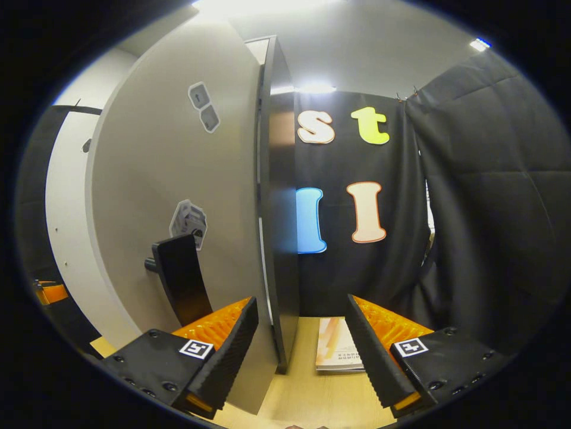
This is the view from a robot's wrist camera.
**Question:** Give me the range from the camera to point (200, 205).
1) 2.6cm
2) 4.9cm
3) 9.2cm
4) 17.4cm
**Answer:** 4) 17.4cm

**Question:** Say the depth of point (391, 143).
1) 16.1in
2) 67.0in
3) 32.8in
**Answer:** 3) 32.8in

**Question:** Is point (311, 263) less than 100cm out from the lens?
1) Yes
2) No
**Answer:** 1) Yes

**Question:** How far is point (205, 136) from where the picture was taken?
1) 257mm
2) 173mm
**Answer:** 2) 173mm

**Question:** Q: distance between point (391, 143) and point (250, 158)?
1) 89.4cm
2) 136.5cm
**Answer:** 1) 89.4cm

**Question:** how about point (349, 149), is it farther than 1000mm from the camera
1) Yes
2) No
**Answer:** 2) No

